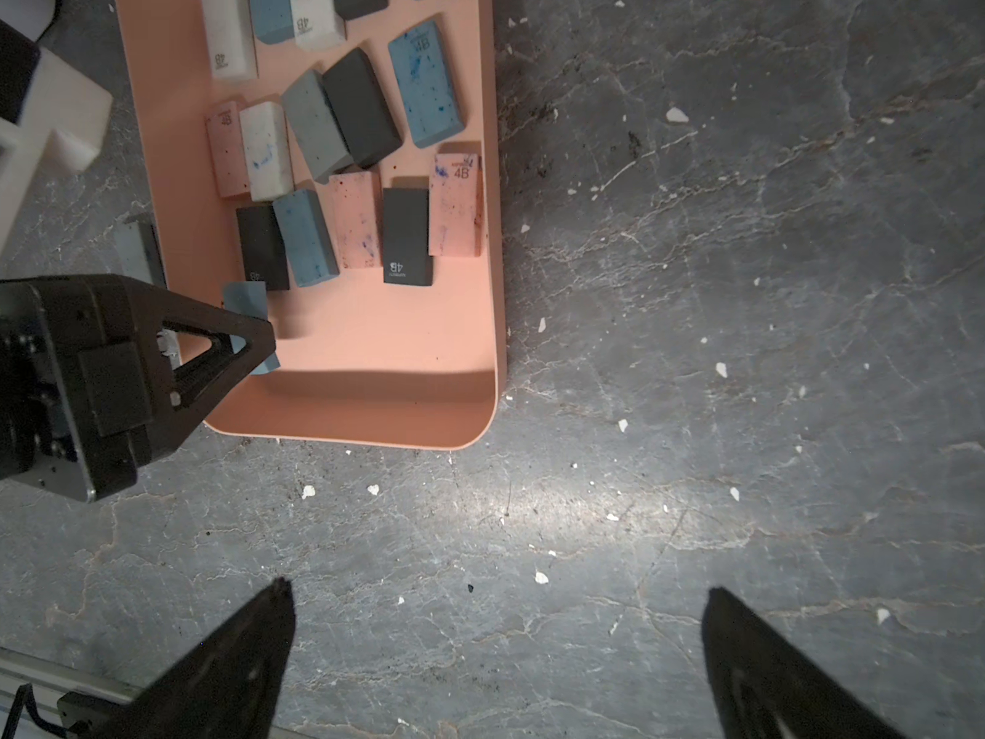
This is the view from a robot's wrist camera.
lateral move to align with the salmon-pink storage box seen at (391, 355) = Left 7 centimetres.
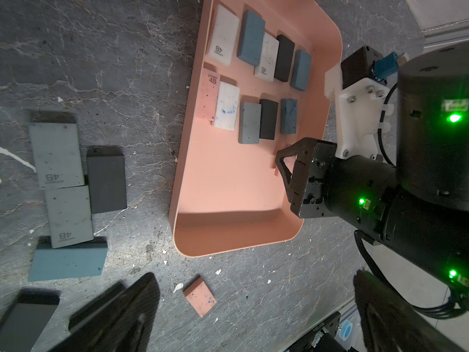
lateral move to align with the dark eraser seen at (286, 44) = Right 4 centimetres.
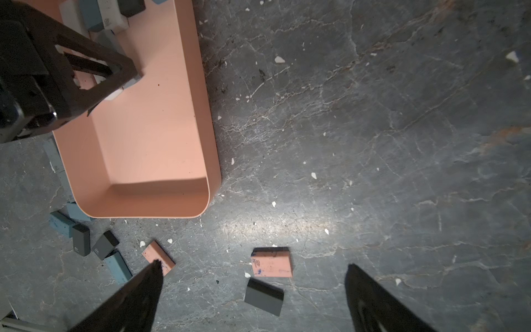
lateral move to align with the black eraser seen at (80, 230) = Left 28 centimetres.
